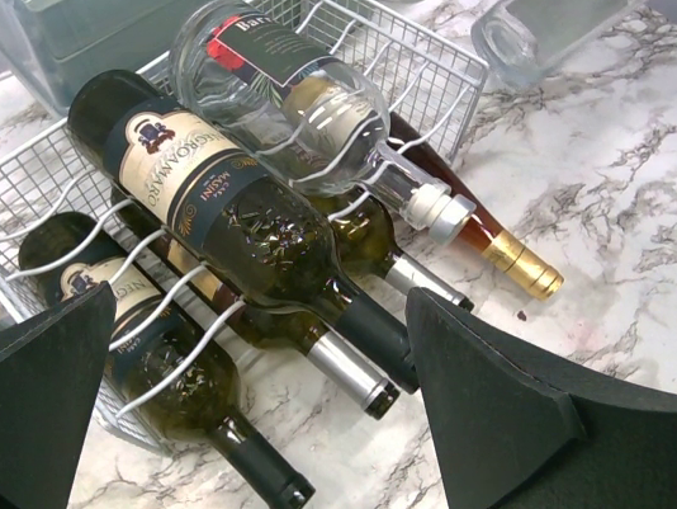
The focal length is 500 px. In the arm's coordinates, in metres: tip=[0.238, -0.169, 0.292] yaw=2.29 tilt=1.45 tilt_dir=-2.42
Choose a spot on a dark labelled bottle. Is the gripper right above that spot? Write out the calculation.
Dark labelled bottle: pixel (369, 249)
Where the gripper would land: (286, 456)
Gap right in the picture ≈ 0.070 m
Gap up in the picture ≈ 0.146 m
Picture right, in the arm's axes = (cos(yaw), sin(yaw)) = (cos(2.29), sin(2.29)) = (-0.659, 0.752)
Picture up, in the arm's axes = (-sin(yaw), cos(yaw)) = (-0.752, -0.659)
Move = gap right × picture right + gap up × picture up = 0.070 × (-0.659, 0.752) + 0.146 × (-0.752, -0.659) = (-0.156, -0.044) m
New position = tip + move = (0.238, -0.169) + (-0.156, -0.044) = (0.082, -0.213) m
Length of the move = √((-0.156)² + (-0.044)²) = 0.162 m
Lined up (within 0.02 m)? 0.162 ≥ 0.02, so no
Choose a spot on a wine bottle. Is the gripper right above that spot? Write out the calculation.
Wine bottle: pixel (259, 235)
Where the gripper would land: (286, 456)
Gap right in the picture ≈ -0.010 m
Gap up in the picture ≈ 0.092 m
Picture right, in the arm's axes = (cos(yaw), sin(yaw)) = (cos(2.29), sin(2.29)) = (-0.659, 0.752)
Picture up, in the arm's axes = (-sin(yaw), cos(yaw)) = (-0.752, -0.659)
Move = gap right × picture right + gap up × picture up = -0.010 × (-0.659, 0.752) + 0.092 × (-0.752, -0.659) = (-0.063, -0.068) m
New position = tip + move = (0.238, -0.169) + (-0.063, -0.068) = (0.175, -0.237) m
Length of the move = √((-0.063)² + (-0.068)²) = 0.093 m
Lined up (within 0.02 m)? 0.093 ≥ 0.02, so no
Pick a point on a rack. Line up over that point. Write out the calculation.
Rack: pixel (326, 6)
Where the gripper would land: (286, 456)
Gap right in the picture ≈ 0.044 m
Gap up in the picture ≈ 0.372 m
Picture right, in the arm's axes = (cos(yaw), sin(yaw)) = (cos(2.29), sin(2.29)) = (-0.659, 0.752)
Picture up, in the arm's axes = (-sin(yaw), cos(yaw)) = (-0.752, -0.659)
Move = gap right × picture right + gap up × picture up = 0.044 × (-0.659, 0.752) + 0.372 × (-0.752, -0.659) = (-0.309, -0.212) m
New position = tip + move = (0.238, -0.169) + (-0.309, -0.212) = (-0.071, -0.381) m
Length of the move = √((-0.309)² + (-0.212)²) = 0.375 m
Lined up before moving (within 0.02 m)? 0.375 ≥ 0.02, so no
